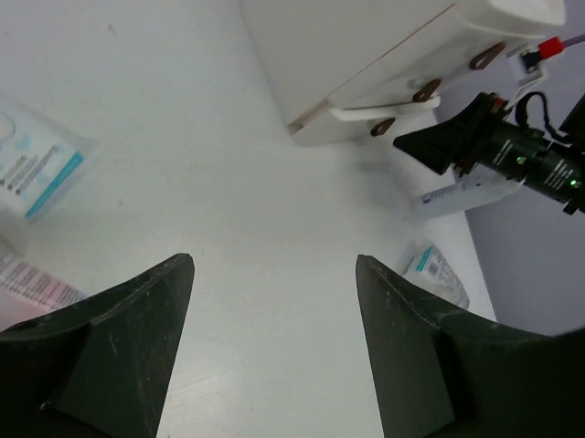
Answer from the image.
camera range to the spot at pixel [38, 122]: 25.8 cm
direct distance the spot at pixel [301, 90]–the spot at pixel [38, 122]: 26.1 cm
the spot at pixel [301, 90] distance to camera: 41.0 cm
